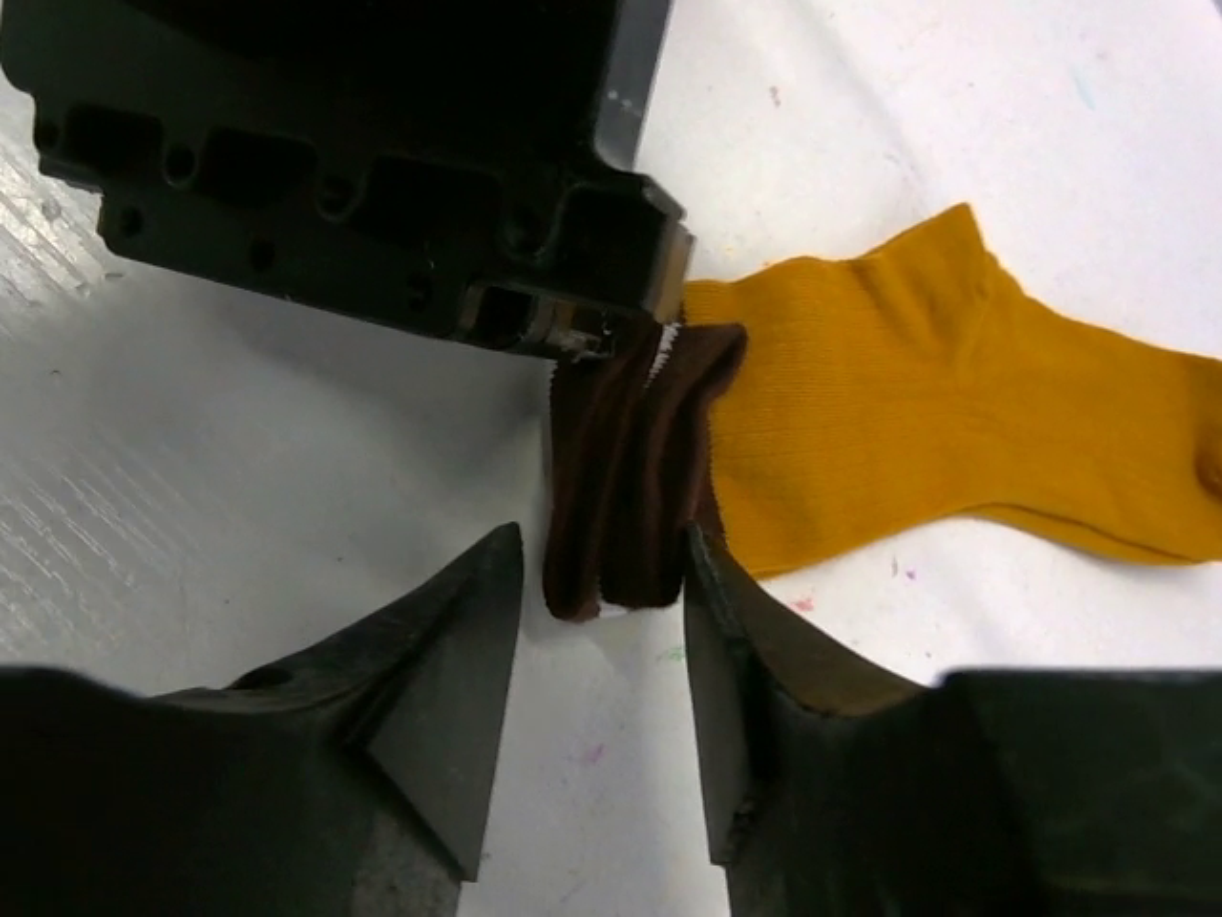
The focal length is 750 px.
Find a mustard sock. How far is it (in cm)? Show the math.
Pixel: (909, 392)
Edges: (949, 211), (959, 513)
Span in pixels = sqrt((959 - 949)^2 + (513 - 211)^2) = 302 px
Physical span ≈ 9.2 cm
Depth = focal length * physical span / span in pixels = 750 * 9.2 / 302 = 22.8 cm
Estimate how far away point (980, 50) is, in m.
0.280
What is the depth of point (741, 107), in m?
0.214
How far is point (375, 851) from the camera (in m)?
0.066
